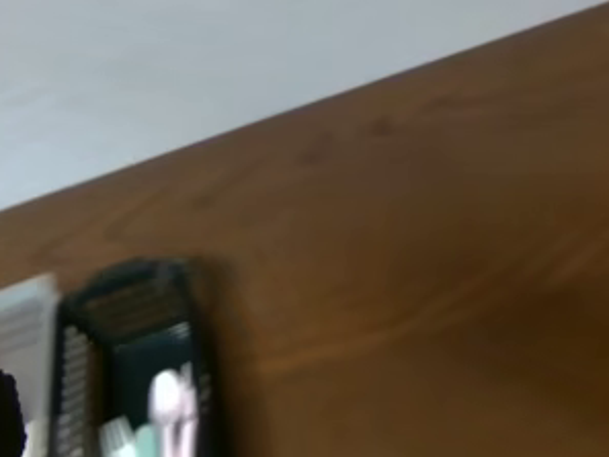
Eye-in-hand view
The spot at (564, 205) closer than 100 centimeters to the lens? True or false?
True
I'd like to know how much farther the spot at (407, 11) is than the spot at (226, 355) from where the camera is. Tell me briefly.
Depth difference is 10.3 centimeters.
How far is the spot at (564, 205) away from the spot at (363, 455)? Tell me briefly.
About 29.9 centimeters, straight-line.
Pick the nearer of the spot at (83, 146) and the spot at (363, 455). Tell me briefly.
Looks like the spot at (363, 455).
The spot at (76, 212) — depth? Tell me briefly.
82.4 centimeters, roughly.
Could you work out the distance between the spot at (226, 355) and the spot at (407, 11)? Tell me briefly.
The distance is about 42.6 centimeters.
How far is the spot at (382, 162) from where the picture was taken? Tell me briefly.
It's 73.0 centimeters away.
